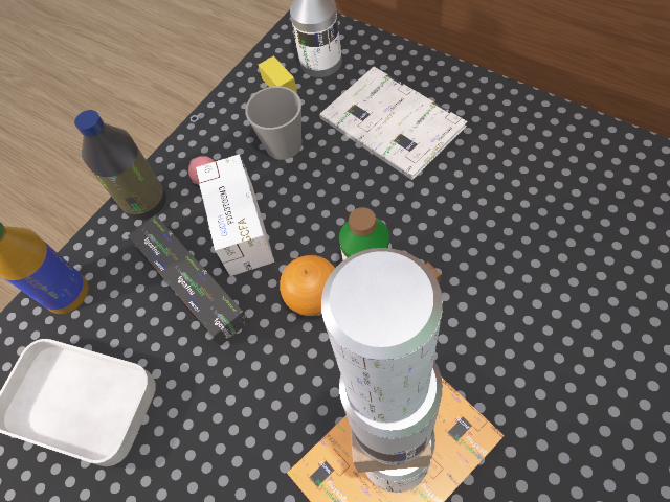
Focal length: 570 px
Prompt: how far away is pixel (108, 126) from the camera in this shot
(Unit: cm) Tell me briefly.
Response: About 71.6 centimetres.

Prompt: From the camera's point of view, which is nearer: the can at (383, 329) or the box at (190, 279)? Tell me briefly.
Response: The can is nearer the lens.

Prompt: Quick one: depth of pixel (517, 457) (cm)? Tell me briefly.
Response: Close to 63.0 centimetres.

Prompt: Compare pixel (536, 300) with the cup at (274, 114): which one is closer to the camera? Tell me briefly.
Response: Should be pixel (536, 300).

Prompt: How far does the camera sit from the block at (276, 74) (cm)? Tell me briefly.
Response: It's roughly 89.6 centimetres from the lens.

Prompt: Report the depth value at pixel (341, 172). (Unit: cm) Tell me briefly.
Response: Approximately 83.6 centimetres.

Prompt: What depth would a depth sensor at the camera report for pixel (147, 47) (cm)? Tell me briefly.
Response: I'd estimate 221.9 centimetres.

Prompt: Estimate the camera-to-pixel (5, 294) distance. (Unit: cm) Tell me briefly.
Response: 175.6 centimetres, roughly.

